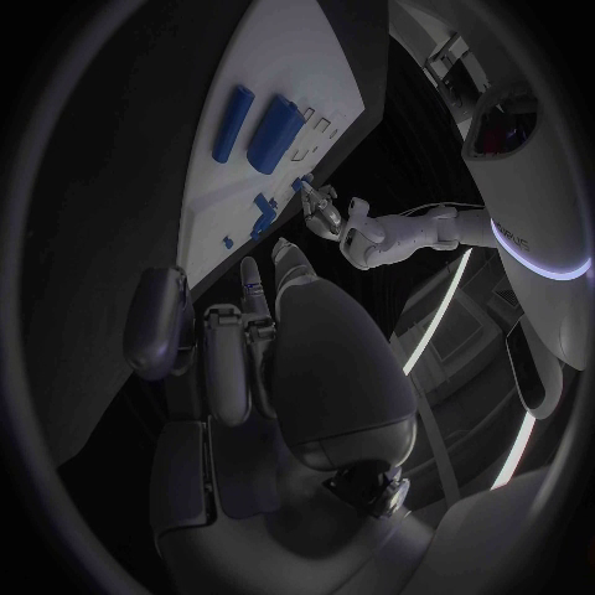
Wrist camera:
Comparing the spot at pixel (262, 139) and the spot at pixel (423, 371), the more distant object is the spot at pixel (423, 371).
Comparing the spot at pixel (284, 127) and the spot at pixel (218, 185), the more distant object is the spot at pixel (218, 185).
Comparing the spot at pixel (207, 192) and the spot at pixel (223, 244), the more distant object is the spot at pixel (223, 244).
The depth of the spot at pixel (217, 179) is 13.7 centimeters.
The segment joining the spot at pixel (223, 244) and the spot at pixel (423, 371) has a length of 285.1 centimeters.
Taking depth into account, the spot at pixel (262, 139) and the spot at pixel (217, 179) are 5.2 centimeters apart.
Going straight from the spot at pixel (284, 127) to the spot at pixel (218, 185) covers 8.0 centimeters.
